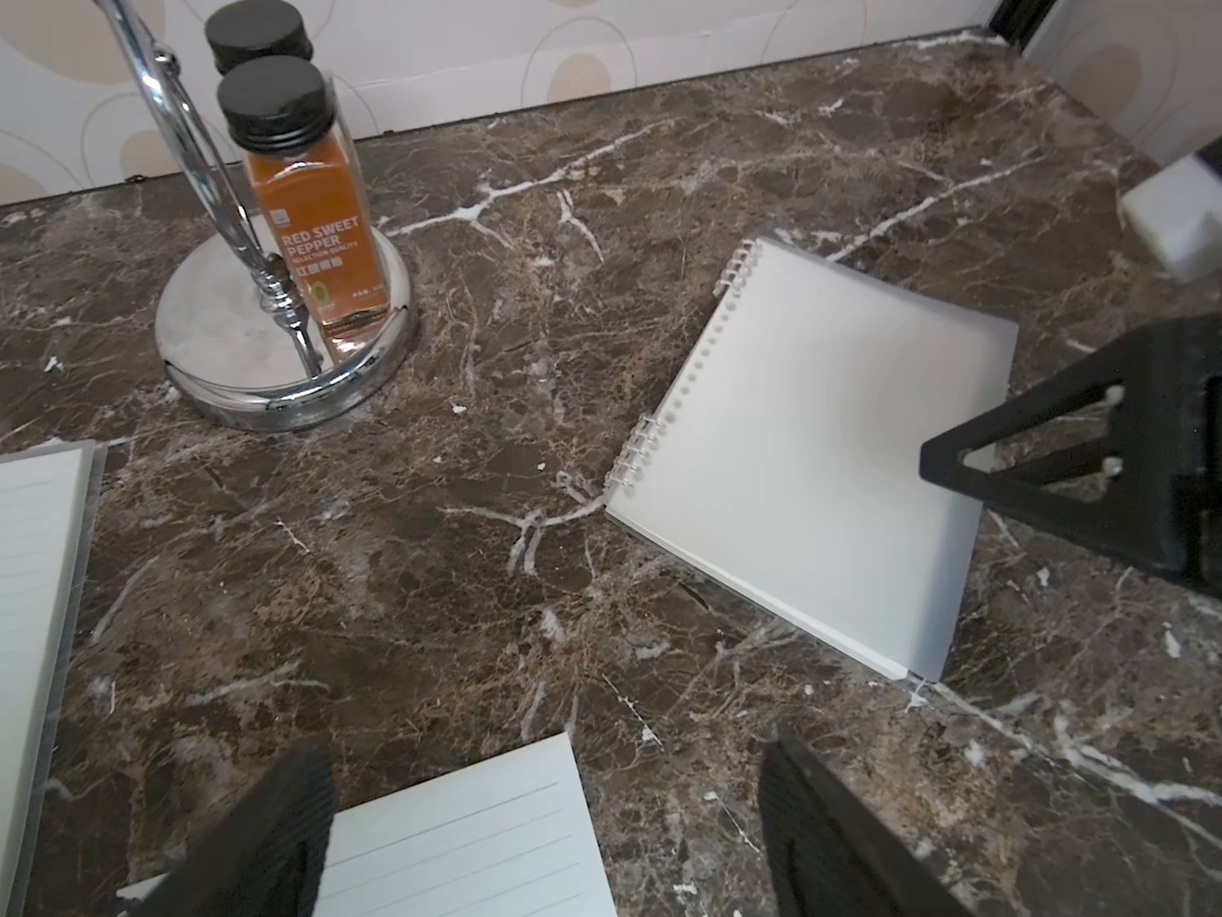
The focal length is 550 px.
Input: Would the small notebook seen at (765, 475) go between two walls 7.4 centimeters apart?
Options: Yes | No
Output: No
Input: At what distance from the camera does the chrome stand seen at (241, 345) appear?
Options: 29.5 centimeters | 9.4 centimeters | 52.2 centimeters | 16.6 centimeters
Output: 29.5 centimeters
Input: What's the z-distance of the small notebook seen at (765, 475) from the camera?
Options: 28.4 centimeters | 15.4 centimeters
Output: 28.4 centimeters
